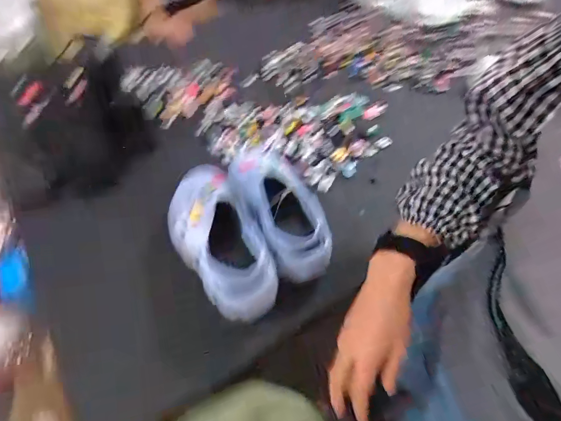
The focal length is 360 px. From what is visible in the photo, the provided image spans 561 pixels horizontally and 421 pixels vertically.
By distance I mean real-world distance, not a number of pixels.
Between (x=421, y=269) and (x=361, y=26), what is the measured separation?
0.96 m

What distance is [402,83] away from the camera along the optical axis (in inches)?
36.76

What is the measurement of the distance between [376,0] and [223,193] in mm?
1058

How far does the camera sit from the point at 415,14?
1.26 meters

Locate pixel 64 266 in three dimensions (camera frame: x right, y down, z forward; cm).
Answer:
(-35.3, 9.1, 59.1)

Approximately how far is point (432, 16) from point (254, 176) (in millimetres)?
1128

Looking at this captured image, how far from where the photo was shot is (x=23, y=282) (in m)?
0.55

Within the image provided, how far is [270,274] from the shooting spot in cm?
48.4

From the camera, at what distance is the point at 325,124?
804 millimetres

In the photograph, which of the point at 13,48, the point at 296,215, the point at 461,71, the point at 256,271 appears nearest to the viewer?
the point at 256,271

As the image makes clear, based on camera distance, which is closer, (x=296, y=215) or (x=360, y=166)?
(x=296, y=215)

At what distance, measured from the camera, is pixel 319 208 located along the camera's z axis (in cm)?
56.0

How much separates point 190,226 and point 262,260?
130mm

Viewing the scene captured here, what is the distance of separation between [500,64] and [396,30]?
91.4cm

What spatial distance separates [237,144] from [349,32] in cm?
59.2

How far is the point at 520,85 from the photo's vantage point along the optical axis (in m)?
0.30

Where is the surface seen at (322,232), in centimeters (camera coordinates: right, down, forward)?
(6.3, 3.3, 54.3)

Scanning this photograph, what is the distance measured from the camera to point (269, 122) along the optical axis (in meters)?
0.81

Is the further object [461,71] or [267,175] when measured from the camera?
[461,71]

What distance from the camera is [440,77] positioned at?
937mm

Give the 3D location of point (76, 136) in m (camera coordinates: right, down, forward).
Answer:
(-0.518, -0.187, 0.919)

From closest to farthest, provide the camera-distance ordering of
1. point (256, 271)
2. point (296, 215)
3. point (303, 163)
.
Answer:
point (256, 271)
point (296, 215)
point (303, 163)

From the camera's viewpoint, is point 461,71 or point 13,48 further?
point 461,71
